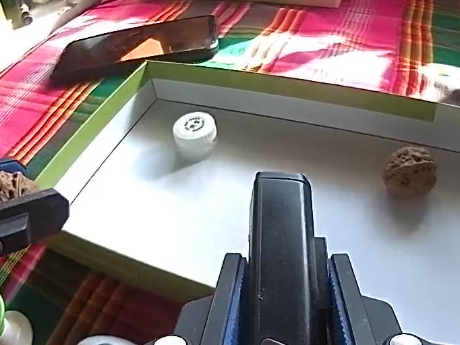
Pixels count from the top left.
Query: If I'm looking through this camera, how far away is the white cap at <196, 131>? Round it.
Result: 25 cm
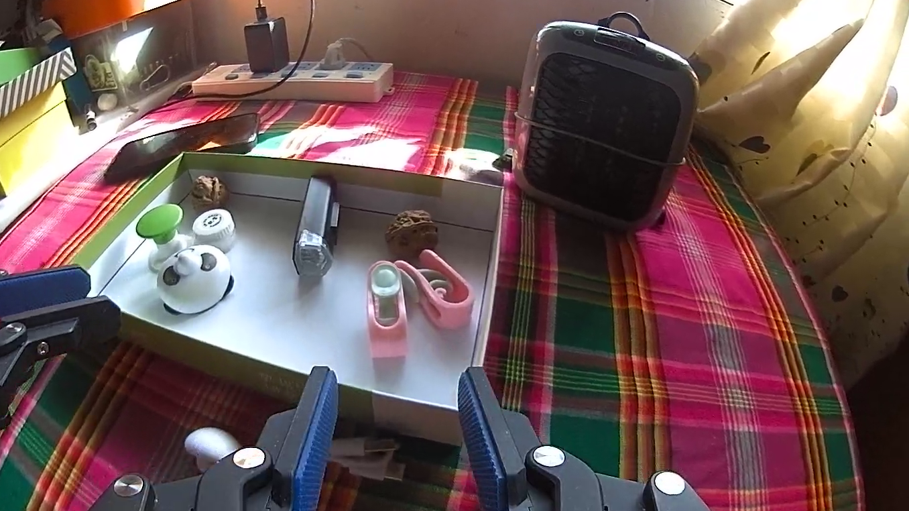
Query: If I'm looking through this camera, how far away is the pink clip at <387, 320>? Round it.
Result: 19 cm
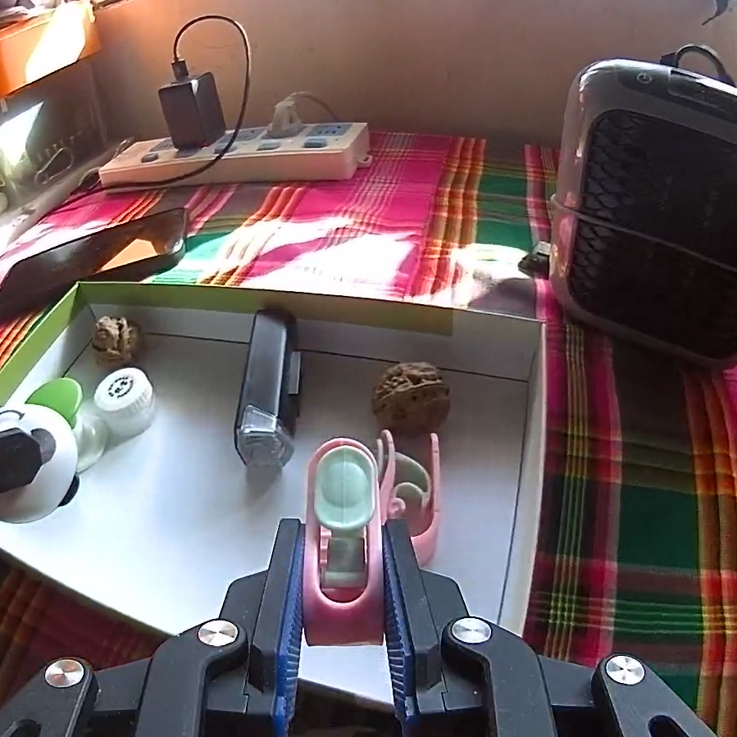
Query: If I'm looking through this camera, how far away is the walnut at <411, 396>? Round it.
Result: 18 cm
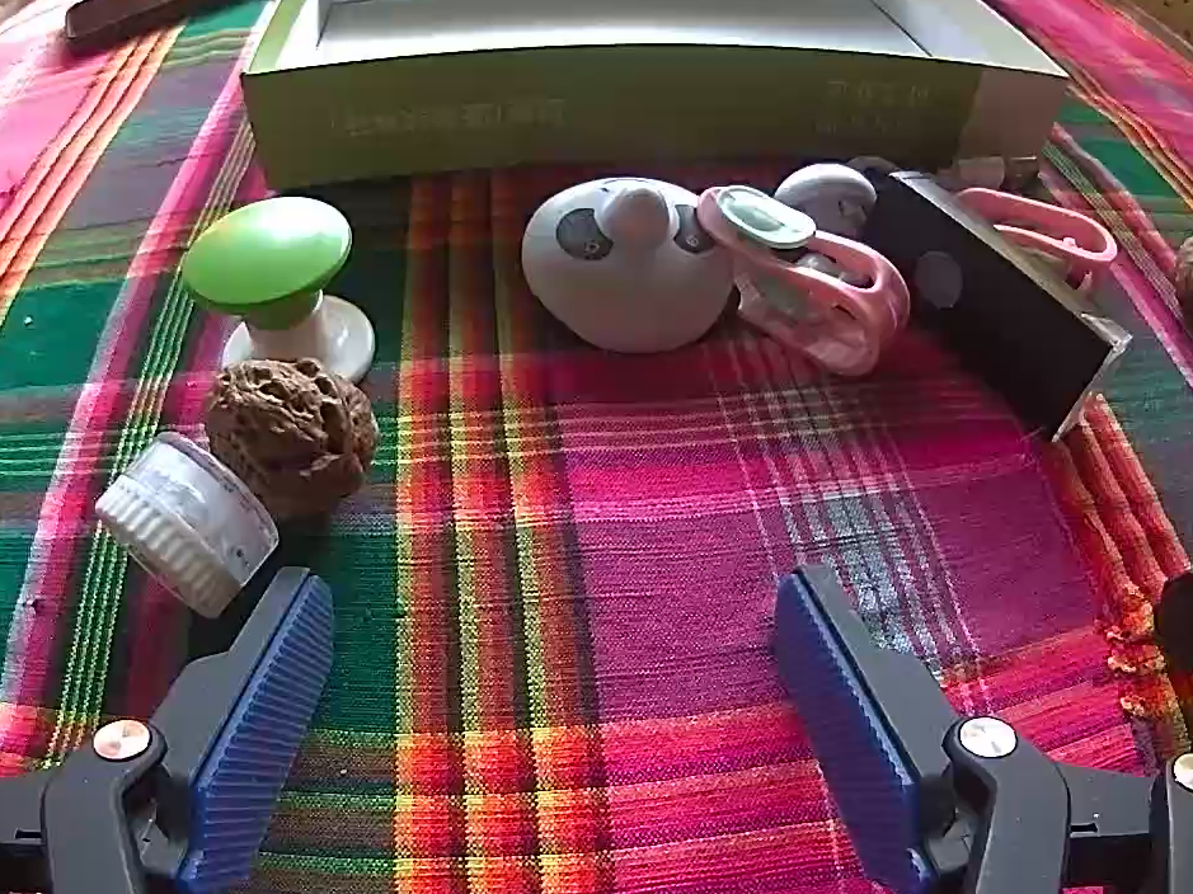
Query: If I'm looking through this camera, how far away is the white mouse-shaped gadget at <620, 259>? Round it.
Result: 15 cm
